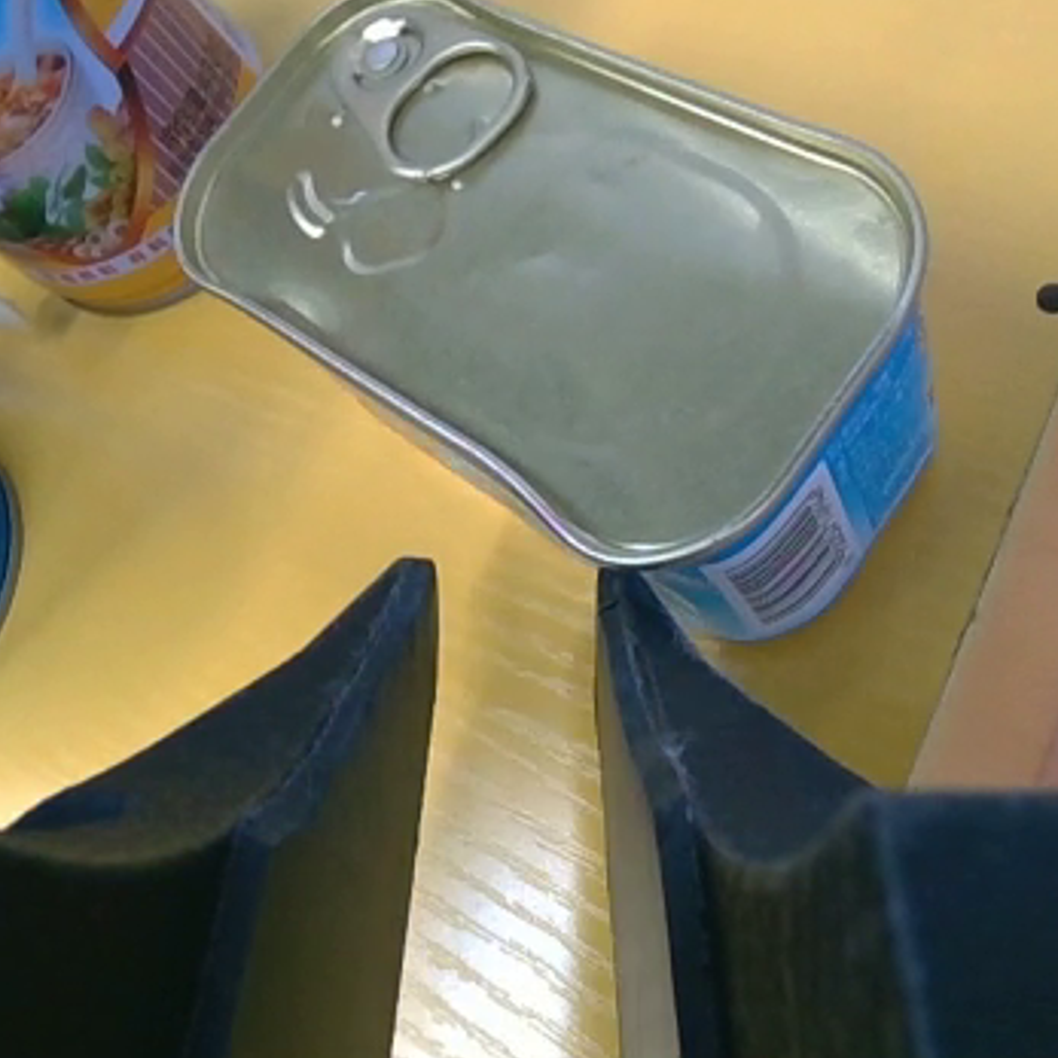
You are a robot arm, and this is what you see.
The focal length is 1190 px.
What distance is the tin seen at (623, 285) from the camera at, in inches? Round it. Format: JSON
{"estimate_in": 5}
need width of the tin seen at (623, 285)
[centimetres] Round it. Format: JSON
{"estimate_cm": 5}
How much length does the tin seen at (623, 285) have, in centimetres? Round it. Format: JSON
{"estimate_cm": 11}
